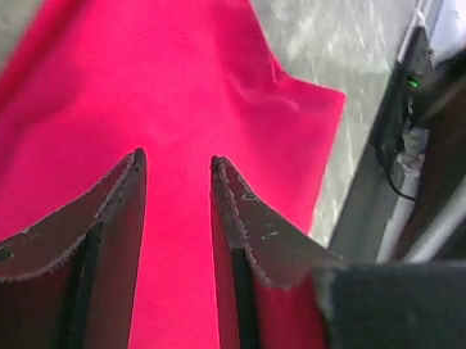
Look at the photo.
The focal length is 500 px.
- the red fabric located at (x=143, y=51) lateral side: Left
- the red fabric located at (x=143, y=51) z distance from camera: 23 cm
